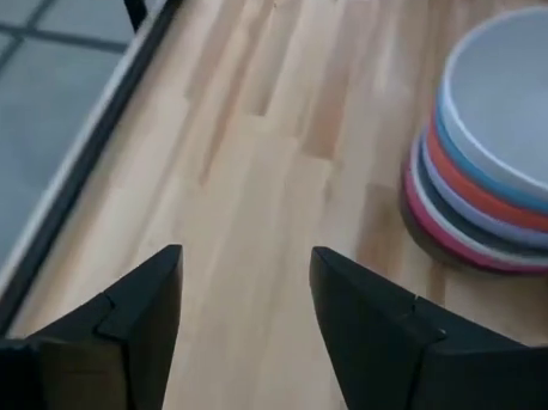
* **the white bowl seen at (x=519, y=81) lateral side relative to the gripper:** Right.
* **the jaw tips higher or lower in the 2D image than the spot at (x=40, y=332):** Higher.
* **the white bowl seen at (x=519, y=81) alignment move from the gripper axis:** Right by 20.7cm, then up by 4.0cm.
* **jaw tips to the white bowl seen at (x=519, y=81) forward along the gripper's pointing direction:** 19.3cm.
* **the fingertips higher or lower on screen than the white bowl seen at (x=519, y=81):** Lower.
